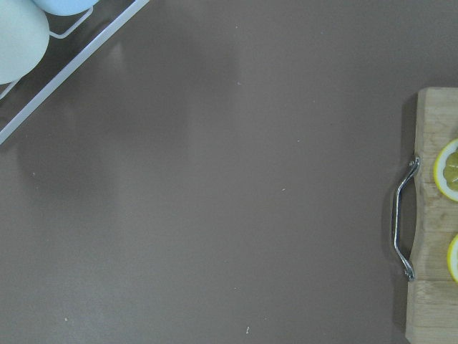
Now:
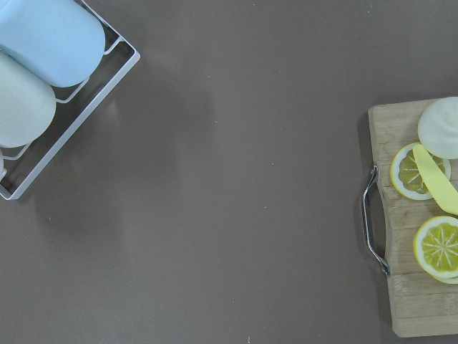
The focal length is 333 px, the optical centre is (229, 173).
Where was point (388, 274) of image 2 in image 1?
[411, 278]
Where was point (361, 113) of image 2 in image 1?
[408, 93]
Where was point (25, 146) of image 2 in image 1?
[10, 85]
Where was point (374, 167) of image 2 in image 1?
[416, 159]
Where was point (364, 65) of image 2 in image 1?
[422, 37]
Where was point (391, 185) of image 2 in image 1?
[432, 182]
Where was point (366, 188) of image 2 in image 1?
[402, 182]
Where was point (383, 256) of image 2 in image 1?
[408, 258]
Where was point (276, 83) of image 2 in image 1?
[316, 45]
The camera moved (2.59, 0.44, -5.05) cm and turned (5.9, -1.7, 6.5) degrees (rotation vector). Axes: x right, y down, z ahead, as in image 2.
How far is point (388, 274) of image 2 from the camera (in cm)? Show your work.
In image 1: (411, 278)
Lens distortion: small
Without the rotation = (411, 278) rotated by (-5.9, 1.7, -6.5) degrees = (444, 296)
Parallax in x = 444 − 388 = 56 px
Pixels from centre = 444 − 229 = 215 px
Depth = (focal length × move right − pixels from centre × move ahead) ÷ parallax = (333 × 2.59 − 215 × (-5.05)) ÷ 56 = (862.47 − (-1085.75)) ÷ 56 = 1948.22 ÷ 56 = 34.8 cm
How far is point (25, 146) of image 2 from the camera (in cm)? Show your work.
In image 1: (10, 85)
Lens distortion: small
Without the rotation = (10, 85) rotated by (-5.9, 1.7, -6.5) degrees = (21, 146)
Parallax in x = 21 − 25 = -4 px, too small to triangulate
Estimated depth ≈ 39.1 cm
